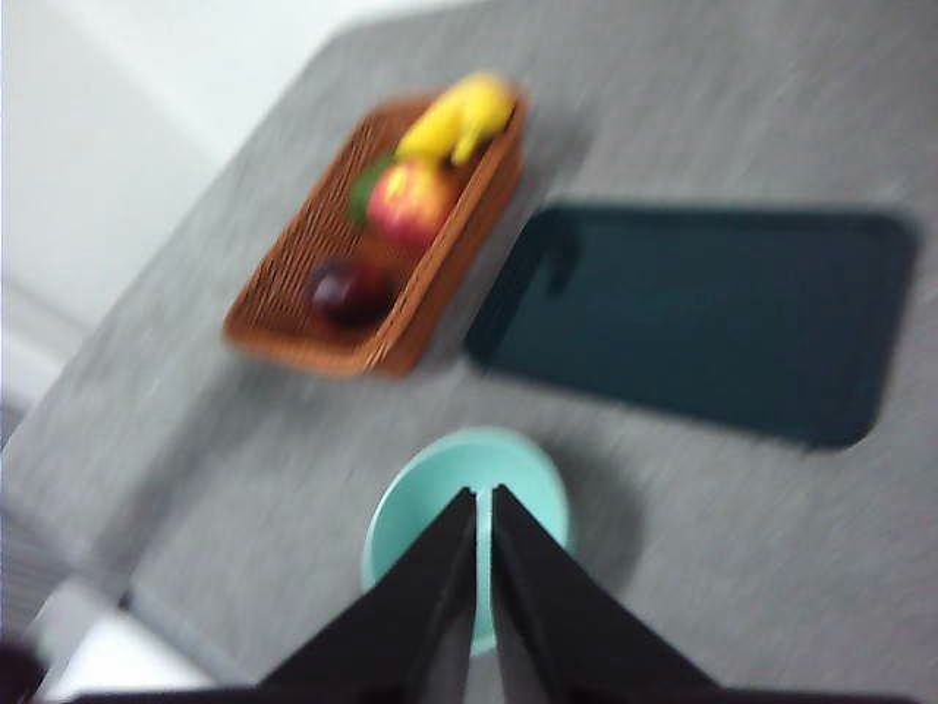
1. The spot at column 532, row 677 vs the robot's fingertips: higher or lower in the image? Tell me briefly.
In the image, the spot at column 532, row 677 appears lower than the robot's fingertips.
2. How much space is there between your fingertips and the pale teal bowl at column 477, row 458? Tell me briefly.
26.7cm away.
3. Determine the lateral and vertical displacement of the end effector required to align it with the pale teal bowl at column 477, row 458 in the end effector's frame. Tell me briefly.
Shift 0.3cm to the left and 12.8cm down.
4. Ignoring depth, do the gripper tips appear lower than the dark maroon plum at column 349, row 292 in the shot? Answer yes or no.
Yes.
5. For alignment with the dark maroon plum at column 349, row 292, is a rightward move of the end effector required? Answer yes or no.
No.
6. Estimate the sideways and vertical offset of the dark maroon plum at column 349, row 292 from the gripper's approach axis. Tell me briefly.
Shift 10.4cm to the left and 7.4cm down.
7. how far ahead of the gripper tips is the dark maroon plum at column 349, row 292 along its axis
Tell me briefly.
Still 39.9cm.
